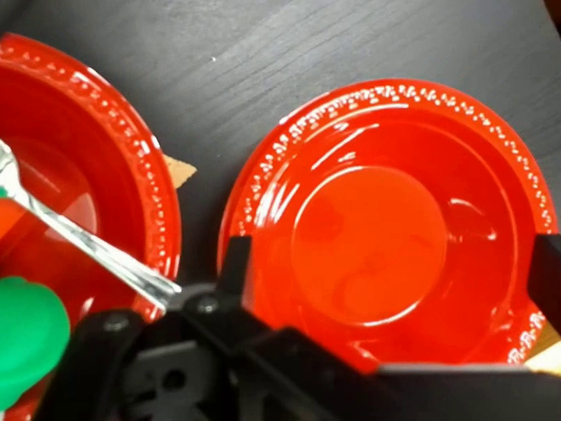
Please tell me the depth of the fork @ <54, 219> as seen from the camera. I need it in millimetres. Depth: 204 millimetres.
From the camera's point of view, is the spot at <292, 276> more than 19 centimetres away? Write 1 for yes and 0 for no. 1
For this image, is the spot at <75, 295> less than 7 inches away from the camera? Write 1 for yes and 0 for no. 0
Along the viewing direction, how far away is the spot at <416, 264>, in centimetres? Around 30.3 centimetres.
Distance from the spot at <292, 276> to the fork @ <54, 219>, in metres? Looks like 0.130 metres.
